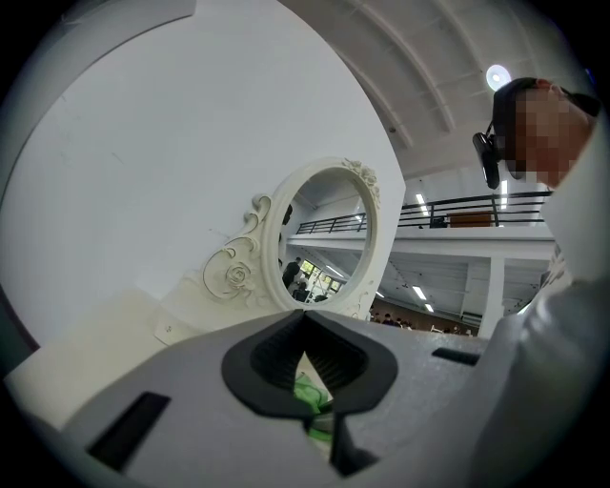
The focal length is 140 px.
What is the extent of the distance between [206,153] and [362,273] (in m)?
0.758

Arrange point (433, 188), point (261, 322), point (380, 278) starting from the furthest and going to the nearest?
1. point (433, 188)
2. point (380, 278)
3. point (261, 322)

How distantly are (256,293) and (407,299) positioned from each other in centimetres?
725.5

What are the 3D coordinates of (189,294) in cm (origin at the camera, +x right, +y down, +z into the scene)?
(-29.1, 13.1, 29.4)

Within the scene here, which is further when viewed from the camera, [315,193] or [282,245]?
[315,193]

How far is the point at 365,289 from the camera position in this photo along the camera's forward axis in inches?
24.97

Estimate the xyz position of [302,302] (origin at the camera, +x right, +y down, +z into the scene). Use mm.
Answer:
(-7, 215, 496)

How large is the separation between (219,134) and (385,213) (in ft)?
2.971

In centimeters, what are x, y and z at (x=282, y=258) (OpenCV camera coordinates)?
(-7.0, 4.9, 45.3)

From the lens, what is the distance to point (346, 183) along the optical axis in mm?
632

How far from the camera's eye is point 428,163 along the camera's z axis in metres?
3.164

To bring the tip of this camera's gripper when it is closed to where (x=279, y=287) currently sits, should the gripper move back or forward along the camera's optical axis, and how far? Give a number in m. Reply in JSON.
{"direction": "forward", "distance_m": 0.308}

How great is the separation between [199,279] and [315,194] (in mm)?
477

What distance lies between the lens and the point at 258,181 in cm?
42.1

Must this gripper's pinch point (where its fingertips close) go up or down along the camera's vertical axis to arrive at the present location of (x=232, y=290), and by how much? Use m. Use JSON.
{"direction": "down", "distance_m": 0.073}

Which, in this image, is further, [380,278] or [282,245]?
[380,278]

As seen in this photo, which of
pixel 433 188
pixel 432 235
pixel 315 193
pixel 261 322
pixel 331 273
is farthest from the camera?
pixel 433 188

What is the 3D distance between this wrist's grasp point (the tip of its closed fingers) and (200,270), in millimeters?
345

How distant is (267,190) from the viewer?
0.439 metres

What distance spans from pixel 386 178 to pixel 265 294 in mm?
983

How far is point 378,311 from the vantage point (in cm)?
618.8

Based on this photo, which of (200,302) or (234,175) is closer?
(200,302)

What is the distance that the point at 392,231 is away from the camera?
2.825 feet

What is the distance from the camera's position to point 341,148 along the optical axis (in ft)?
2.003

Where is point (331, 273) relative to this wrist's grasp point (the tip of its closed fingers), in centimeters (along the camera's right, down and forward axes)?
(10.8, 7.6, 49.8)

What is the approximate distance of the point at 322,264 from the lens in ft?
1.913

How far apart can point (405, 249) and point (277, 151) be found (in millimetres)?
3257
